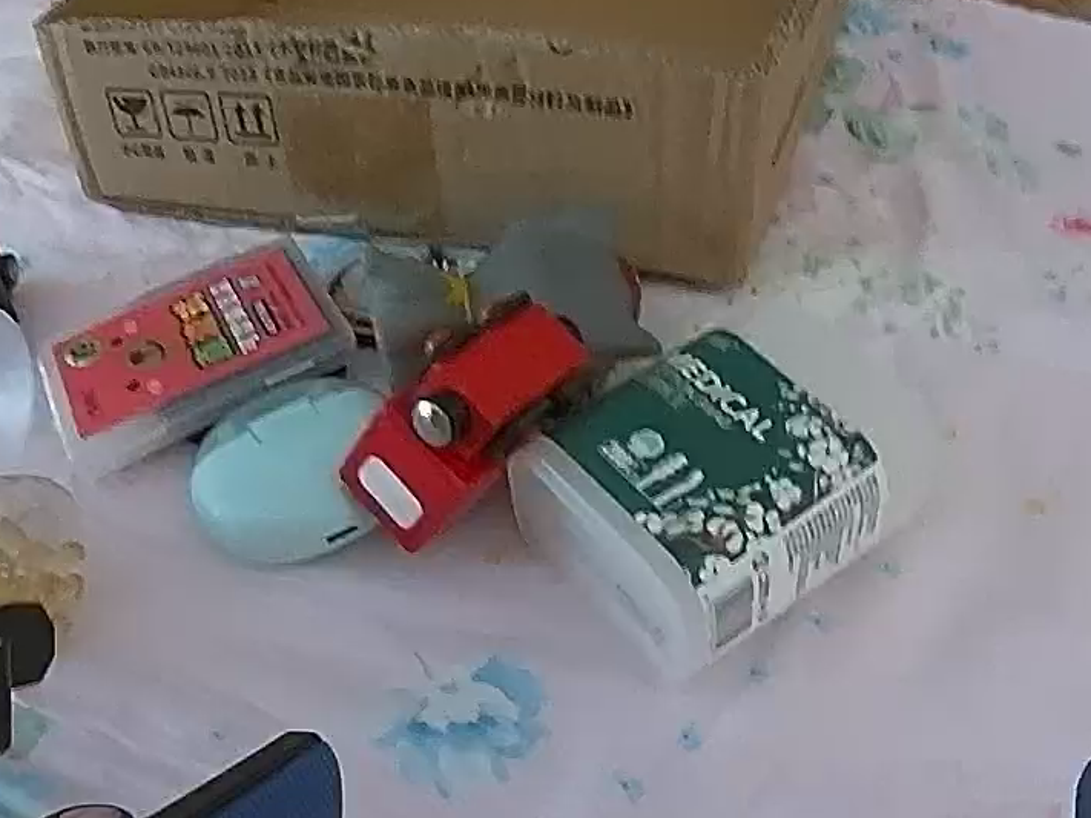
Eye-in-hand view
Length of the red toy car at (439, 441)? -> Probably 0.063 meters.
please estimate depth for the cardboard box at (422, 32) -> Roughly 0.297 meters from the viewpoint.
From the camera, how far is the red toy car at (439, 441)? -> About 0.240 meters.
Hey, how wide's the red toy car at (439, 441)? -> Somewhere near 0.026 meters.
